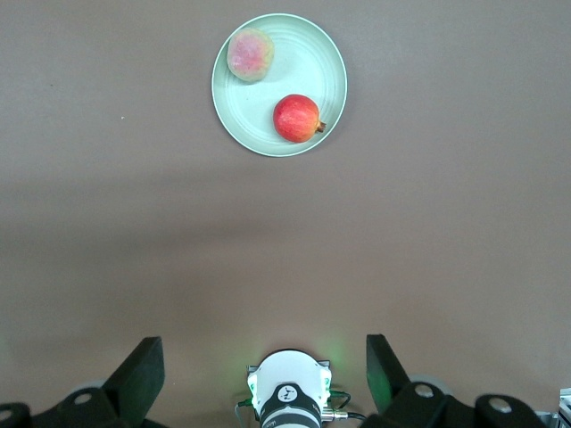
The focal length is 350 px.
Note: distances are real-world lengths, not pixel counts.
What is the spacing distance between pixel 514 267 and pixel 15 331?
3.481 ft

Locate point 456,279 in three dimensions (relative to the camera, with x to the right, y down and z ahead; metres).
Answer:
(0.349, 0.132, 0.709)

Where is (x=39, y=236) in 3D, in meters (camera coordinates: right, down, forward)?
(-0.486, 0.042, 0.670)

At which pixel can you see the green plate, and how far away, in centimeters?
[314, 53], 56.6 centimeters

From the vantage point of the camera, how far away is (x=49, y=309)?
2.369 ft

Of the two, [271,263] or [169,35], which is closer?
[169,35]

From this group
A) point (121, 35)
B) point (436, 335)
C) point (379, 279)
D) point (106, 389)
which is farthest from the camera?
point (436, 335)

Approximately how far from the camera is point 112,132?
0.61m

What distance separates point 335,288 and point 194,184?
1.148ft

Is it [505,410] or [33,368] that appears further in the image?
[33,368]

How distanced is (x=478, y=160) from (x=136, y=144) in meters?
0.62

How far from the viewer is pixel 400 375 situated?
0.377 feet

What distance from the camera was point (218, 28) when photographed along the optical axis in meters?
0.56

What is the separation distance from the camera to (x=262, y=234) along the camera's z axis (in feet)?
2.21

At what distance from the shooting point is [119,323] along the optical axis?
2.407 feet

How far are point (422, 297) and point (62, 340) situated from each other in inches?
30.78

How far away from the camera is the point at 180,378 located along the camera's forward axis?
781 mm

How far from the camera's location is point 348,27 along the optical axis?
0.56 m
